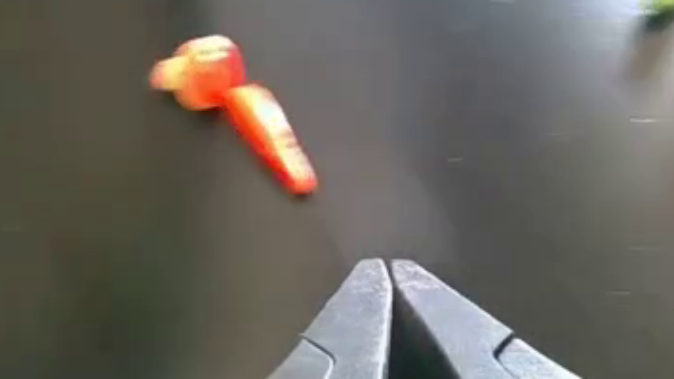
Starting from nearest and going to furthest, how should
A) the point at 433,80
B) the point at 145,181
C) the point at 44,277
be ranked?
the point at 44,277, the point at 145,181, the point at 433,80

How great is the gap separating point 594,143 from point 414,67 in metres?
0.09

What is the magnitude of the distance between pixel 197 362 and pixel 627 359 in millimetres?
148

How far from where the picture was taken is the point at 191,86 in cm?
25.4

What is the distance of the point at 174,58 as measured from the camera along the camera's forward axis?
0.933 ft

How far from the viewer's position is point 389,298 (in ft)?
0.29

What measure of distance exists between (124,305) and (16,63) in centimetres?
13.8

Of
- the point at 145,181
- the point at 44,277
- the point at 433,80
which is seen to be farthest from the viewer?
the point at 433,80

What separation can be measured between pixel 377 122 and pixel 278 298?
0.09 meters

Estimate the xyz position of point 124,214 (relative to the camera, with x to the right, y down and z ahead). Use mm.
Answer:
(-84, 10, 243)

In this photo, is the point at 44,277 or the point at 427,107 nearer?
the point at 44,277

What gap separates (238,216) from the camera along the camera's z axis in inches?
9.54

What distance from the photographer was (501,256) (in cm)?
23.3

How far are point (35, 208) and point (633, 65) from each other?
26.6cm

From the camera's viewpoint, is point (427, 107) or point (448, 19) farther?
point (448, 19)

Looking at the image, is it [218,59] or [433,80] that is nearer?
[218,59]

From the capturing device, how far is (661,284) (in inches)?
8.92

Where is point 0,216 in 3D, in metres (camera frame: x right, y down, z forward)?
(-0.133, 0.011, 0.243)

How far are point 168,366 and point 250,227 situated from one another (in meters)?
0.06

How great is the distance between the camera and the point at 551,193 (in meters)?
0.25

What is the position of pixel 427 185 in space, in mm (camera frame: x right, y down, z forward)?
(36, -2, 249)

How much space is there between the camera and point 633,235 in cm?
23.7

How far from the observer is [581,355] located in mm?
214
